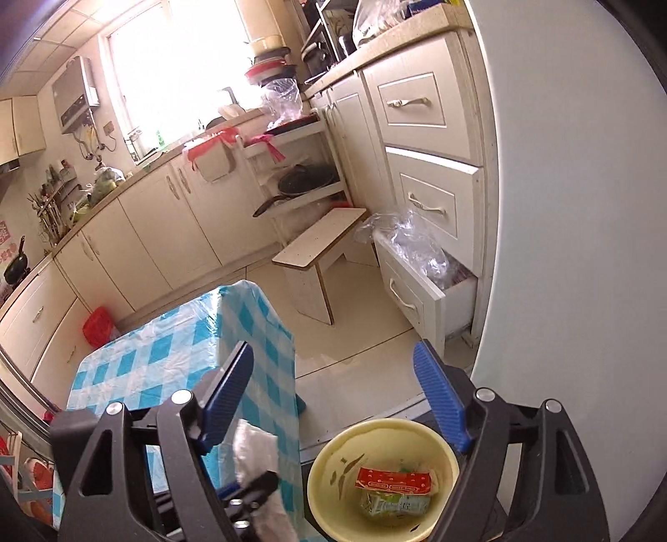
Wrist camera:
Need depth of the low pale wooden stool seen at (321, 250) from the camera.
79.9 centimeters.
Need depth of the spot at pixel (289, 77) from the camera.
113.1 centimeters.
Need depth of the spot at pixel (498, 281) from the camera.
19.3 centimeters.
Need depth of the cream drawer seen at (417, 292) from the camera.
54.8 centimeters.
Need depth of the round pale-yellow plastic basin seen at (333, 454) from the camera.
34.5 centimeters.
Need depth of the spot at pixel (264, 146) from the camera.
85.5 centimeters.
